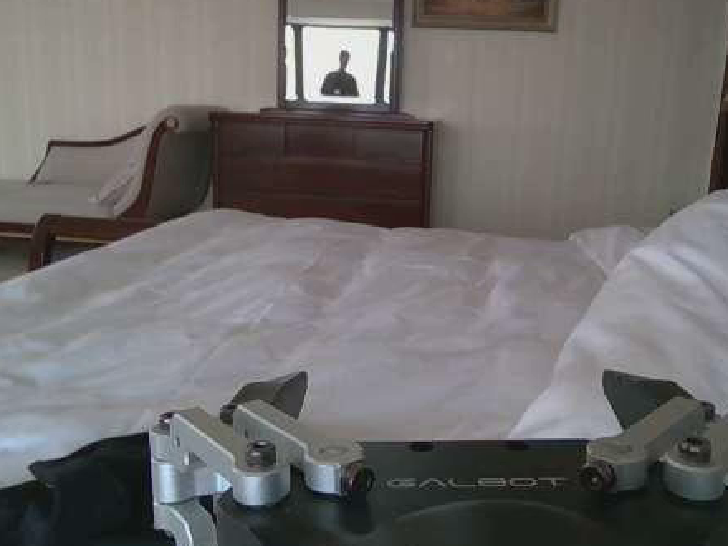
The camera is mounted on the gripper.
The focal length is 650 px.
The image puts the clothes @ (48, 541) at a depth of 0.5 m.
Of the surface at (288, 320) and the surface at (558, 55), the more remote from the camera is the surface at (558, 55).
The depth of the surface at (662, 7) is 3.3 m.
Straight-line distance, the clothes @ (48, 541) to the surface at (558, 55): 3.5 m.
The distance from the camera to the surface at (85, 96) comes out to 4.0 m.
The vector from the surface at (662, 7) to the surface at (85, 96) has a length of 3.4 m.
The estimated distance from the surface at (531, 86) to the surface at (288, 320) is 2.9 m.
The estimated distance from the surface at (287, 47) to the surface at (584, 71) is 1.7 m.
